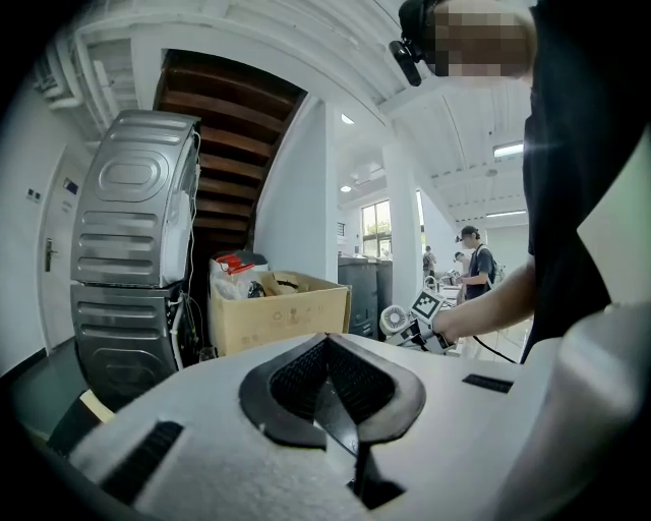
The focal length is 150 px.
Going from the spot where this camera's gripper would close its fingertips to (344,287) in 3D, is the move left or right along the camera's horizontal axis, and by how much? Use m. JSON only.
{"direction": "right", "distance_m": 0.078}

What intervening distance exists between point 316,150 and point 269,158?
673 millimetres

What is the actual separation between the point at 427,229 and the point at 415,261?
5085 millimetres

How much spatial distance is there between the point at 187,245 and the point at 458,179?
146.11 inches

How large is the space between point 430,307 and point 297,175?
1379 millimetres

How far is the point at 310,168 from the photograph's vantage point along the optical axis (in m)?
1.095

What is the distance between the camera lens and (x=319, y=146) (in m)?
1.012

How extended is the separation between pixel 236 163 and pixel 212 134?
0.392 meters

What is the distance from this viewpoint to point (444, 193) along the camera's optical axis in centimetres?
290.8

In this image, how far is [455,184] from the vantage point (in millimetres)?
2171

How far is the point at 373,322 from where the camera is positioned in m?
1.313

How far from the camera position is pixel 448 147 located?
5.178 feet

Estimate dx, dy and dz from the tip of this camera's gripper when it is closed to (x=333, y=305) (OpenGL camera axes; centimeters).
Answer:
(2.3, -15.7, -54.0)

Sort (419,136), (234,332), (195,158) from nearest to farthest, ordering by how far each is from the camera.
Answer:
(234,332), (195,158), (419,136)

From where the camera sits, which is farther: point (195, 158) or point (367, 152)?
point (367, 152)

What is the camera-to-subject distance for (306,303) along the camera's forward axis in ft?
1.801

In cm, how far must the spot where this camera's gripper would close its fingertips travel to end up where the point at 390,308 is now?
33.9

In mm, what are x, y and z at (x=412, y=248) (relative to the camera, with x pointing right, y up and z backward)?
(793, 81, -1298)

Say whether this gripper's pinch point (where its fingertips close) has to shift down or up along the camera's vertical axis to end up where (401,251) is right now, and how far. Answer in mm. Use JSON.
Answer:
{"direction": "up", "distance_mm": 108}

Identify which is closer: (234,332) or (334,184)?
(234,332)

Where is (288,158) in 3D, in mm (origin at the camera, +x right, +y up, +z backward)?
(-412, 1091, -1486)

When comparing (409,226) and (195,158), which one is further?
(409,226)

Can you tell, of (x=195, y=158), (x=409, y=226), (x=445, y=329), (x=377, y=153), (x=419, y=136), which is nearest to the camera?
(x=445, y=329)

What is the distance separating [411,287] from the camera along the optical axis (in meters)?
1.290

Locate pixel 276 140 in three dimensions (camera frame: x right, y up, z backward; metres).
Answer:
(-0.508, 1.192, -1.304)

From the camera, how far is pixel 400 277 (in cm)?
138.2

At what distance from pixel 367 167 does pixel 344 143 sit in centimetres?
126.3
